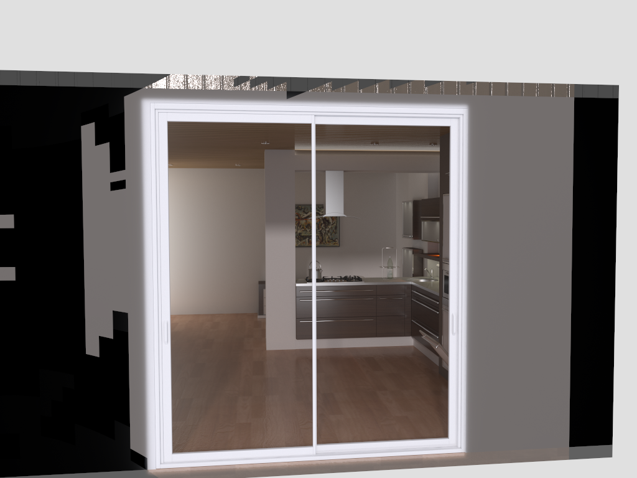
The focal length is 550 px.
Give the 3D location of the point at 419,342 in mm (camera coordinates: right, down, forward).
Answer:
(1323, 1348, 7222)

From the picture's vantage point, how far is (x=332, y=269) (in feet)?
34.5

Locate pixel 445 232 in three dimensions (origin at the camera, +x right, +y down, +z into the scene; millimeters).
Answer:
(1406, -72, 6098)

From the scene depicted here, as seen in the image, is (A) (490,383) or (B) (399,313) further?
(B) (399,313)

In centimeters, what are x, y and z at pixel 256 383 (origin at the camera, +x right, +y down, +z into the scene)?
(-67, 156, 599)

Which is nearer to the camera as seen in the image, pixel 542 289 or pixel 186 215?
pixel 542 289

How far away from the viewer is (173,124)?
17.6ft

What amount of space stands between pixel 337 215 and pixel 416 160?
133cm

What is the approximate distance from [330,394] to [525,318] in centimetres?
223

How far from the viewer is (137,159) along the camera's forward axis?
3850 millimetres

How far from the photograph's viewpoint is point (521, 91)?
4.14m

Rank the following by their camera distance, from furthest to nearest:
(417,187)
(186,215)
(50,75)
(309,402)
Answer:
(186,215)
(417,187)
(309,402)
(50,75)

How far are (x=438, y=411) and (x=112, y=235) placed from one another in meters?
3.27

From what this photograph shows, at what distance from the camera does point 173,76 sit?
386 centimetres

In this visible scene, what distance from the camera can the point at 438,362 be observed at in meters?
6.64

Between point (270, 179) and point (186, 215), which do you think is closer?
point (270, 179)

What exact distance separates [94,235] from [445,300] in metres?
3.79

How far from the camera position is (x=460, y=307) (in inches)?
164

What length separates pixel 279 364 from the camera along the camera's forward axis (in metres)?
6.75

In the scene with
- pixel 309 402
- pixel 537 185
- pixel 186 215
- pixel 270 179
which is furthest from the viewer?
pixel 186 215

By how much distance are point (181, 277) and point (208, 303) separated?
0.70 meters

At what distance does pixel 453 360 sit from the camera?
13.9ft

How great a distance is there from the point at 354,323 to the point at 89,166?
4549 mm
